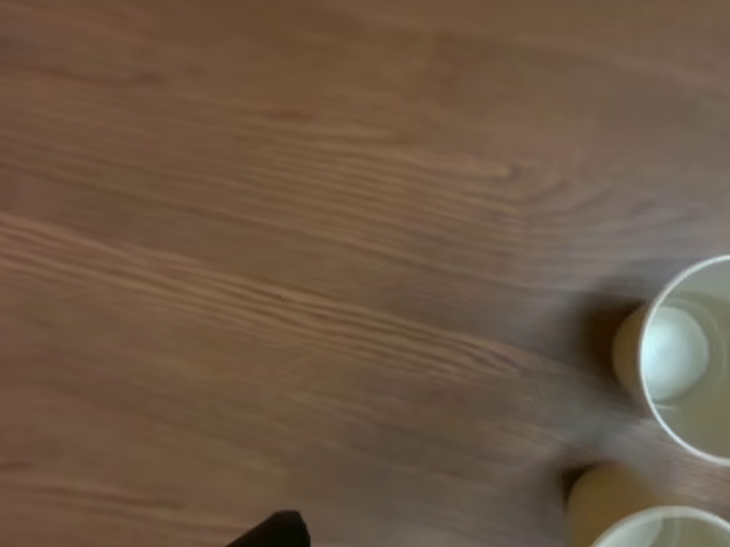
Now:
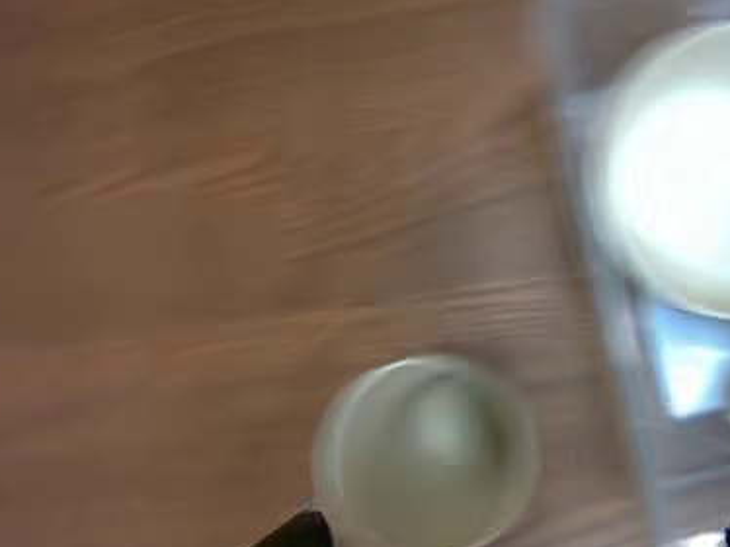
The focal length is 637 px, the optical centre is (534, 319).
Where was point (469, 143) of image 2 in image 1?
[715, 242]
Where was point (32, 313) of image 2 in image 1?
[218, 230]
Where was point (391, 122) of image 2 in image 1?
[647, 189]
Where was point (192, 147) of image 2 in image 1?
[441, 132]
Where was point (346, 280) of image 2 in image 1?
[543, 327]
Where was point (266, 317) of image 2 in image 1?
[450, 330]
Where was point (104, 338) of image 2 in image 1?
[281, 285]
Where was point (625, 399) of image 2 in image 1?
out of view
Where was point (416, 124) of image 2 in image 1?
[671, 202]
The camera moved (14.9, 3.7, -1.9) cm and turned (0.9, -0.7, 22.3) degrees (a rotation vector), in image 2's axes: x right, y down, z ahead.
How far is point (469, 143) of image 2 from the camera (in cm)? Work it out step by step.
Match in image 1: (715, 242)
Lens distortion: small
With the camera's turn undone = (715, 242) rotated by (-0.9, 0.7, -22.3) degrees = (682, 187)
Shift in x = 682 - 469 = 213 px
Pixels from centre = 682 - 534 = 148 px
Depth = (focal length * move right - pixels from centre * move ahead) / shift = (637 * 14.9 - 148 * (-1.9)) / 213 = (9491.3 - (-281.2)) / 213 = 9772.5 / 213 = 45.9 cm
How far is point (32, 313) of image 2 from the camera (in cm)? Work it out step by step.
Match in image 1: (218, 230)
Lens distortion: too large to triangulate
Depth by eye ~ 46.1 cm
